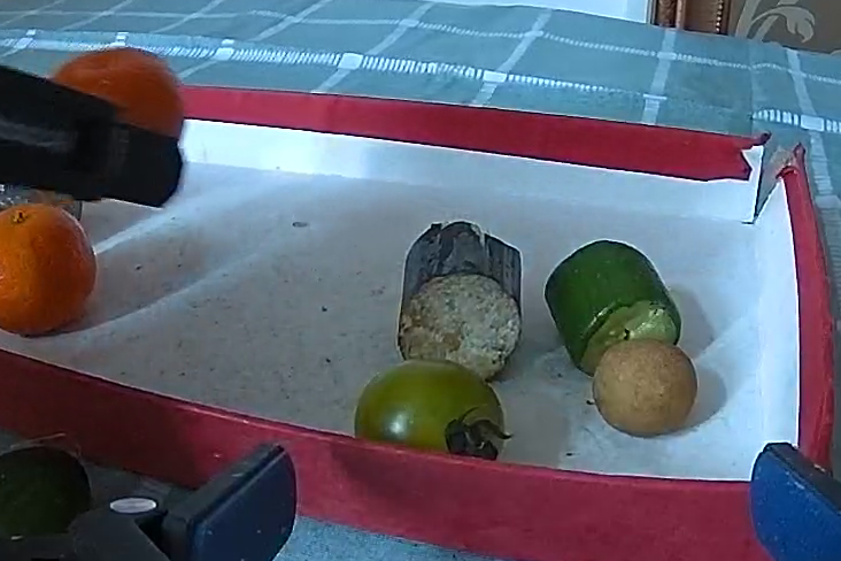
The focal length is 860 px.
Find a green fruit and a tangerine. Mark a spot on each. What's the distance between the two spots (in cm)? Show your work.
Green fruit: at (427, 401), depth: about 18.6 cm
Tangerine: at (31, 271), depth: about 22.6 cm
Difference across the image: about 12.8 cm
Depth difference = 22.6 - 18.6 = 4.0 cm
Total distance = sqrt(difference across the image^2 + depth difference^2) = sqrt(12.8^2 + 4.0^2) = 13.4 cm
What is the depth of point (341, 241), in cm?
30.2
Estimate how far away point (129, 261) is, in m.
0.282
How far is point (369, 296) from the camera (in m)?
0.274
